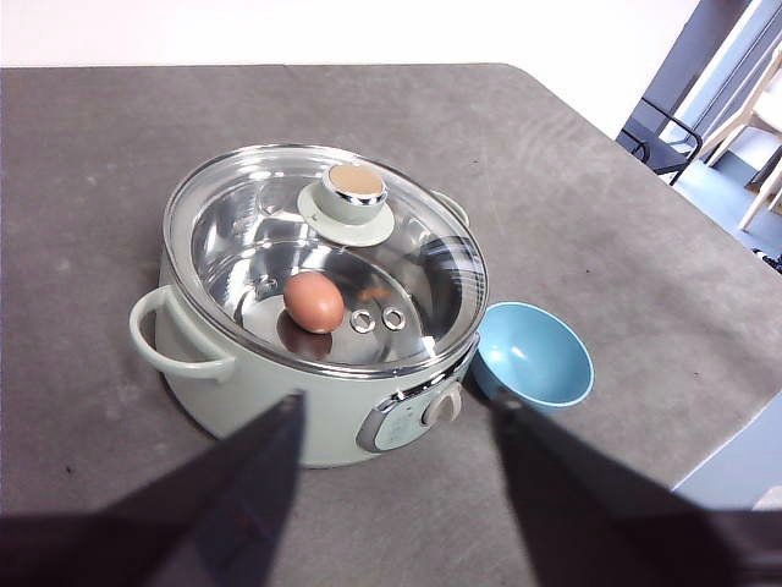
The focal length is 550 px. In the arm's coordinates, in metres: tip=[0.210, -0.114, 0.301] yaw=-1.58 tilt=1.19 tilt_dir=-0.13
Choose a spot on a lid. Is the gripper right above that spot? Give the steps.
Lid: pixel (403, 263)
Spot straight below the gripper: below the picture
Gap right in the picture ≈ 0.066 m
Gap up in the picture ≈ 0.320 m
Picture right, in the arm's axes = (cos(yaw), sin(yaw)) = (cos(-1.58), sin(-1.58)) = (-0.009, -1.000)
Picture up, in the arm's axes = (-sin(yaw), cos(yaw)) = (1.000, -0.009)
Move = gap right × picture right + gap up × picture up = 0.066 × (-0.009, -1.000) + 0.320 × (1.000, -0.009) = (0.319, -0.069) m
New position = tip + move = (0.210, -0.114) + (0.319, -0.069) = (0.529, -0.183) m
Length of the move = √(0.319² + (-0.069)²) = 0.326 m
Lined up (within 0.02 m)? 0.326 ≥ 0.02, so no
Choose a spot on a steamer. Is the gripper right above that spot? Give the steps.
Steamer: pixel (263, 391)
Spot straight below the gripper: below the picture
Gap right in the picture ≈ -0.035 m
Gap up in the picture ≈ 0.135 m
Picture right, in the arm's axes = (cos(yaw), sin(yaw)) = (cos(-1.58), sin(-1.58)) = (-0.009, -1.000)
Picture up, in the arm's axes = (-sin(yaw), cos(yaw)) = (1.000, -0.009)
Move = gap right × picture right + gap up × picture up = -0.035 × (-0.009, -1.000) + 0.135 × (1.000, -0.009) = (0.135, 0.034) m
New position = tip + move = (0.210, -0.114) + (0.135, 0.034) = (0.345, -0.080) m
Length of the move = √(0.135² + 0.034²) = 0.139 m
Lined up (within 0.02 m)? 0.139 ≥ 0.02, so no
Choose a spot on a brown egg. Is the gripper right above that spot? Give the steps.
Brown egg: pixel (314, 301)
Spot straight below the gripper: below the picture
Gap right in the picture ≈ -0.011 m
Gap up in the picture ≈ 0.242 m
Picture right, in the arm's axes = (cos(yaw), sin(yaw)) = (cos(-1.58), sin(-1.58)) = (-0.009, -1.000)
Picture up, in the arm's axes = (-sin(yaw), cos(yaw)) = (1.000, -0.009)
Move = gap right × picture right + gap up × picture up = -0.011 × (-0.009, -1.000) + 0.242 × (1.000, -0.009) = (0.242, 0.009) m
New position = tip + move = (0.210, -0.114) + (0.242, 0.009) = (0.452, -0.105) m
Length of the move = √(0.242² + 0.009²) = 0.242 m
Lined up (within 0.02 m)? 0.242 ≥ 0.02, so no
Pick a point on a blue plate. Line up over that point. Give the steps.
Blue plate: pixel (535, 357)
Spot straight below the gripper: below the picture
Gap right in the picture ≈ 0.219 m
Gap up in the picture ≈ 0.284 m
Picture right, in the arm's axes = (cos(yaw), sin(yaw)) = (cos(-1.58), sin(-1.58)) = (-0.009, -1.000)
Picture up, in the arm's axes = (-sin(yaw), cos(yaw)) = (1.000, -0.009)
Move = gap right × picture right + gap up × picture up = 0.219 × (-0.009, -1.000) + 0.284 × (1.000, -0.009) = (0.282, -0.222) m
New position = tip + move = (0.210, -0.114) + (0.282, -0.222) = (0.492, -0.336) m
Length of the move = √(0.282² + (-0.222)²) = 0.359 m
Already lined up (within 0.02 m)? 0.359 ≥ 0.02, so no
